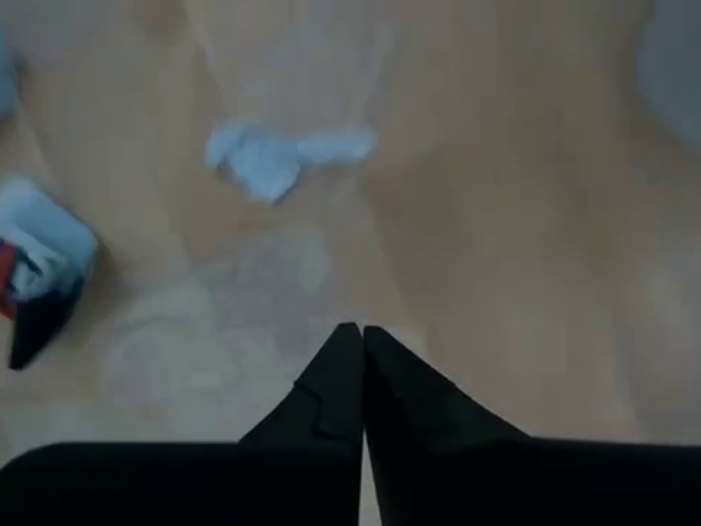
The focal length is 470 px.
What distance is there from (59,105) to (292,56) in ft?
0.355

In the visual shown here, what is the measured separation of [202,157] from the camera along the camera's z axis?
0.212 meters

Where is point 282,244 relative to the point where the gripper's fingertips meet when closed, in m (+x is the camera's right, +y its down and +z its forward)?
(-0.033, -0.027, 0.108)

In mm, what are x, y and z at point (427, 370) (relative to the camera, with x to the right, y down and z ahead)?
(13, 18, 82)

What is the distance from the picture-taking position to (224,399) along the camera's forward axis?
0.217 meters

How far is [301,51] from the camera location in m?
0.216

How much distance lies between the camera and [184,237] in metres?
0.212

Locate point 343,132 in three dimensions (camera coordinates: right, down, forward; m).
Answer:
(-0.004, -0.060, 0.219)

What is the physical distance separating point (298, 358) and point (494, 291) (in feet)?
0.319

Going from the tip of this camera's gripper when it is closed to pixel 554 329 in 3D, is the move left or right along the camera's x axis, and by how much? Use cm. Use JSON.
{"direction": "right", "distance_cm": 9.5}

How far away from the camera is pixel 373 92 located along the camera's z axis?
221 mm

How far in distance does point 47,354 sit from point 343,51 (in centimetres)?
19.5

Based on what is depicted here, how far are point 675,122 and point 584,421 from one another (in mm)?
148

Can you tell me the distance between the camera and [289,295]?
219 mm

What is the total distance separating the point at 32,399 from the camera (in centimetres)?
20.6

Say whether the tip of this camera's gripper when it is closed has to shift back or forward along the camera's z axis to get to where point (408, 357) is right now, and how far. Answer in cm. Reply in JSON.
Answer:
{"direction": "back", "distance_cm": 2.2}

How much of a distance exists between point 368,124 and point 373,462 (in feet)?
0.541

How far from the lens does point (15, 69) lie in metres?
0.200

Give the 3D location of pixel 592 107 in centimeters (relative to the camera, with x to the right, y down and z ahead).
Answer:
(11.3, -7.3, 23.3)

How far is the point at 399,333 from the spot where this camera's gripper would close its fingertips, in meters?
0.119

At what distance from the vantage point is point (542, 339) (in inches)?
9.21

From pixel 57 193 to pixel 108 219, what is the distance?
2.6 cm
